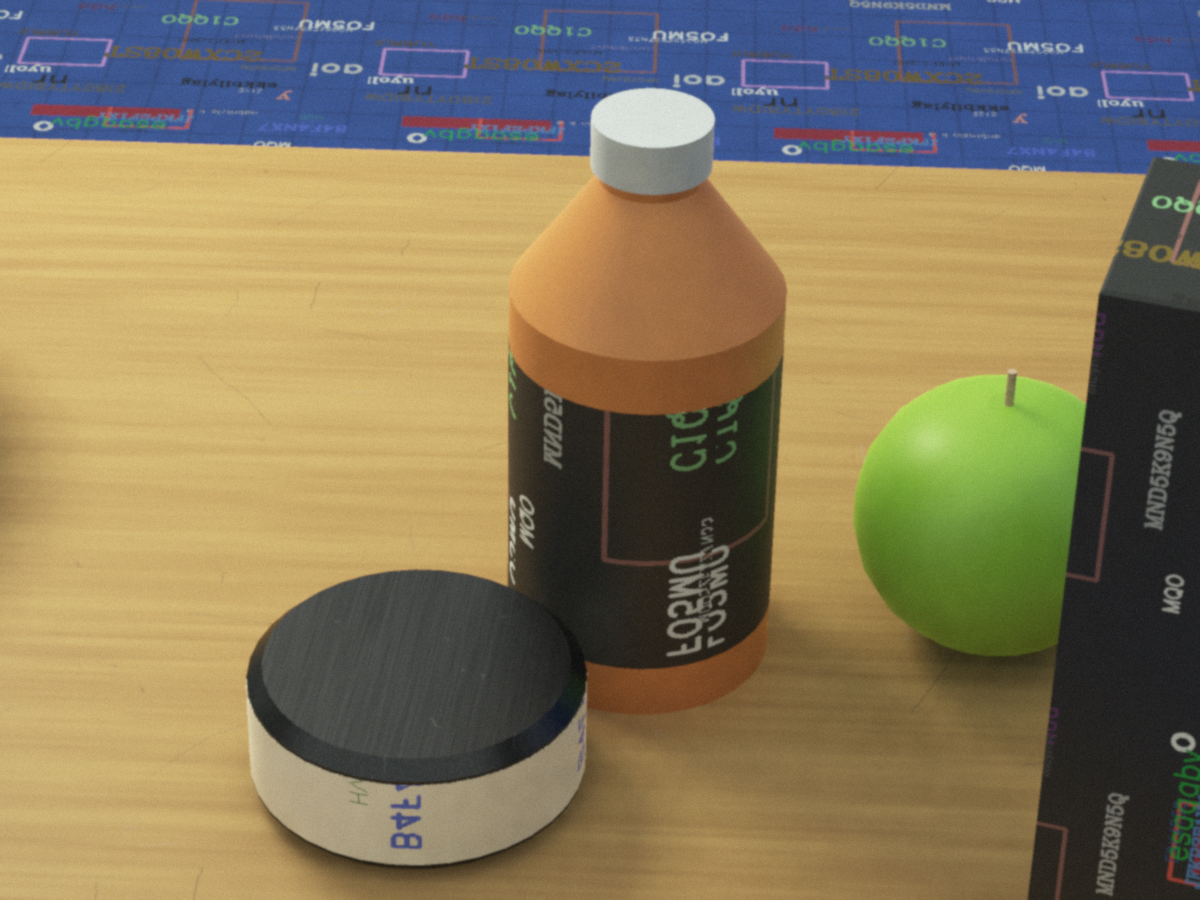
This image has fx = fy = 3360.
Operator: Assess if pixel (1073, 572) is at a larger distance from the camera than the can near (417, 718).
(a) Yes
(b) No
Robot: (b)
Operator: If I'm looking through this camera, how far away is the bottle near (647, 415)?
(a) 170.0 cm
(b) 82.3 cm
Robot: (b)
Operator: Tell me which of pixel (813, 334) and pixel (1119, 489) is more distant from the lens.
(a) pixel (1119, 489)
(b) pixel (813, 334)
Robot: (b)
Operator: how far the can near (417, 718) from the bottle near (647, 415)
(a) 9.3 cm
(b) 4.9 cm
Robot: (a)
Operator: Give the range difference of pixel (820, 349) relative to pixel (651, 190).
(a) 21.4 cm
(b) 35.4 cm
(c) 58.6 cm
Robot: (a)
